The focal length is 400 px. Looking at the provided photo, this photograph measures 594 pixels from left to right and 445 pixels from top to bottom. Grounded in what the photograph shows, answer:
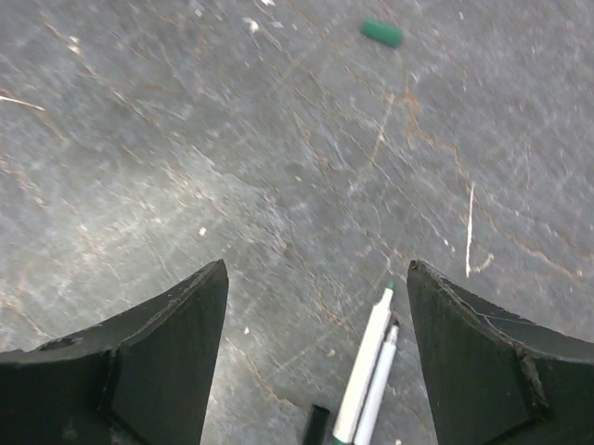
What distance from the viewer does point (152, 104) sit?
0.290m

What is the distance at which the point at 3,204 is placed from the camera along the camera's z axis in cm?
27.4

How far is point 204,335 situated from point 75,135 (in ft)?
0.737

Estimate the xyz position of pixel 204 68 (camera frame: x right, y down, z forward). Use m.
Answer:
(-0.067, -0.112, 0.296)

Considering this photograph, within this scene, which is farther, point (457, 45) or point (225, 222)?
point (457, 45)

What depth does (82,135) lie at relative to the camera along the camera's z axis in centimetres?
28.4

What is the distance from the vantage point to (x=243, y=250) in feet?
0.900

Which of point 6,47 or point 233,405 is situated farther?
point 6,47

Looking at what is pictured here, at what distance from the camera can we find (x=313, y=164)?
11.27 inches

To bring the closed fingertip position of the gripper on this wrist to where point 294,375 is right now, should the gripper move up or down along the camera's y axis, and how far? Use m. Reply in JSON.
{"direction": "down", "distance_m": 0.083}

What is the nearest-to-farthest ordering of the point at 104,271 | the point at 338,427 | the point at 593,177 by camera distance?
the point at 338,427
the point at 104,271
the point at 593,177

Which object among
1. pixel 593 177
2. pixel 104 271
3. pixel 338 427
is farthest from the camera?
pixel 593 177

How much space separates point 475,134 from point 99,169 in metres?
0.271

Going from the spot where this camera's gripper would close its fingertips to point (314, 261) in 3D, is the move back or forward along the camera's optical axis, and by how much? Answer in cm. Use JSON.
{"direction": "forward", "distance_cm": 12.5}

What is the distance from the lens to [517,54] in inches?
12.10

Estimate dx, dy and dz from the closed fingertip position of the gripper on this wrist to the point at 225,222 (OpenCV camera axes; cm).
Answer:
(-5.6, -1.7, 12.8)

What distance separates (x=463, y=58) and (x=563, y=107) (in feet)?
0.289

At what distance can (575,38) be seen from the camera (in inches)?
12.28

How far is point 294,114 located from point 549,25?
225 millimetres

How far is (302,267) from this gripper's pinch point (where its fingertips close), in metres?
0.125

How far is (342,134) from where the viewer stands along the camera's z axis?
0.291 meters

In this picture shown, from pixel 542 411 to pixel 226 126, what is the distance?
0.869 ft

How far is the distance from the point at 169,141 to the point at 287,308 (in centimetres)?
14.2

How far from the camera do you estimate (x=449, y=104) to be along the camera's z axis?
0.978 feet

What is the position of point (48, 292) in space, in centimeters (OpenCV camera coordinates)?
(-15.9, 4.5, 26.6)

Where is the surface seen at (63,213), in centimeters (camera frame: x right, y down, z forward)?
(-15.4, -0.6, 27.5)

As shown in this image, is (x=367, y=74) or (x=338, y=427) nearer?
(x=338, y=427)
